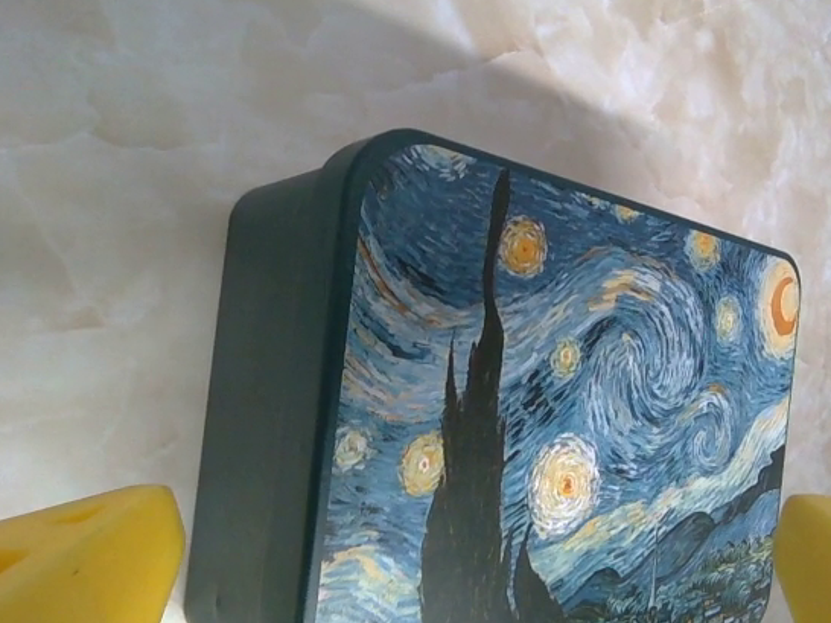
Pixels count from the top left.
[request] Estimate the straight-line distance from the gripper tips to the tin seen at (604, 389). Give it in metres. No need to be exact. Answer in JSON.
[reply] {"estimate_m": 0.06}
